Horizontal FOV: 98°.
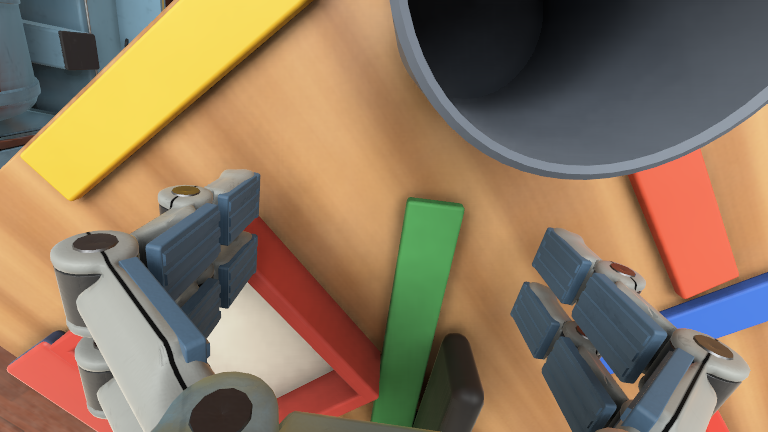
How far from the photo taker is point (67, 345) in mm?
177

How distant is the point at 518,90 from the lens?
13.0 centimetres

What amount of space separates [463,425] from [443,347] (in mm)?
41

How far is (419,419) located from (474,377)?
74mm

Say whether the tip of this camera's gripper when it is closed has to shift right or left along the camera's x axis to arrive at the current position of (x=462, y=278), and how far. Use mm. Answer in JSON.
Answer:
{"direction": "right", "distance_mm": 41}

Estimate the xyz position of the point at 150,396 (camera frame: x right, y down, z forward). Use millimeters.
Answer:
(-36, 28, 52)

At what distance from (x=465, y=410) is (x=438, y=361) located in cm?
3.9

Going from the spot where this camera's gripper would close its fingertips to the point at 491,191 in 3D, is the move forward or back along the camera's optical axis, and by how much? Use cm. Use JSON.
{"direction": "forward", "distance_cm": 2.7}

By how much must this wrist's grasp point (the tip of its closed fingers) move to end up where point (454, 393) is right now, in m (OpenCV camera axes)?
(0.031, 0.077, 0.026)

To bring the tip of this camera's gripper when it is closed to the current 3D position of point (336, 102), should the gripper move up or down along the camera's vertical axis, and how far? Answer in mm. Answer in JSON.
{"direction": "up", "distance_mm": 68}

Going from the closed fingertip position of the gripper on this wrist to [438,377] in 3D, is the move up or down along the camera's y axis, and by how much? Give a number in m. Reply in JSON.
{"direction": "down", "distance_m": 0.082}

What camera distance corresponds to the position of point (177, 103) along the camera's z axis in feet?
0.501

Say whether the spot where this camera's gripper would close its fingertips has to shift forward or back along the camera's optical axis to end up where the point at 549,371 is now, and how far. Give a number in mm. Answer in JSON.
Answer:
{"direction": "back", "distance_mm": 24}

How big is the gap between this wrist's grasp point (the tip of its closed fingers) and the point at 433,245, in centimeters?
3.8

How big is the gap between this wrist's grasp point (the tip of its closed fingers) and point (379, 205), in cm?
3.8

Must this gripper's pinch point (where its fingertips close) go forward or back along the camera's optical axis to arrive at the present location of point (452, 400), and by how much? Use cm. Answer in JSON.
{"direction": "forward", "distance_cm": 2.6}

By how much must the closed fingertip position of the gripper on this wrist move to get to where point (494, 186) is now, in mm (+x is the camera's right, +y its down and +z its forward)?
(52, -30, 26)

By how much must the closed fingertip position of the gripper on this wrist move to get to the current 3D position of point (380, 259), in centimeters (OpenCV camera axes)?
(-0.7, 1.0, 4.5)

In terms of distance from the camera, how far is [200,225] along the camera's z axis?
0.094m

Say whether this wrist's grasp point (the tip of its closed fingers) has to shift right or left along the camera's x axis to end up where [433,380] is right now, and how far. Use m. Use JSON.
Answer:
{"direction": "right", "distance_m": 0.026}
